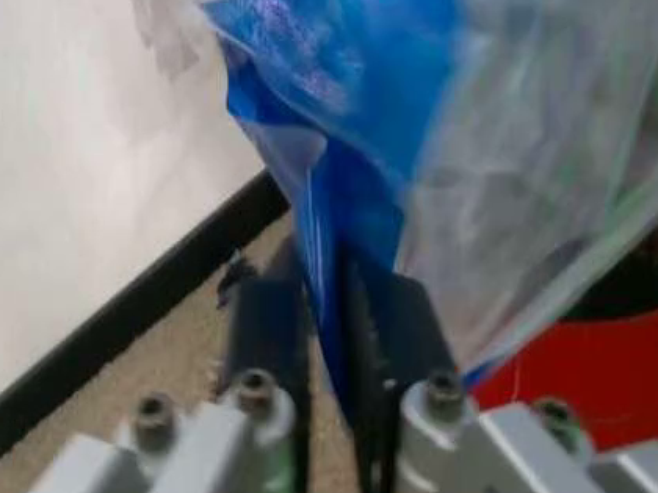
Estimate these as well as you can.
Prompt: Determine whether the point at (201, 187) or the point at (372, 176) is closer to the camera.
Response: The point at (372, 176).

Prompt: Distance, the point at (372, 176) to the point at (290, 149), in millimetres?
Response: 20 millimetres.

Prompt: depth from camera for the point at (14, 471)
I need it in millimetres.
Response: 505 millimetres.

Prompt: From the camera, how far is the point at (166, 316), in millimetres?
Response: 564 millimetres.

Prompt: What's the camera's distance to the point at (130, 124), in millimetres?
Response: 490 millimetres.

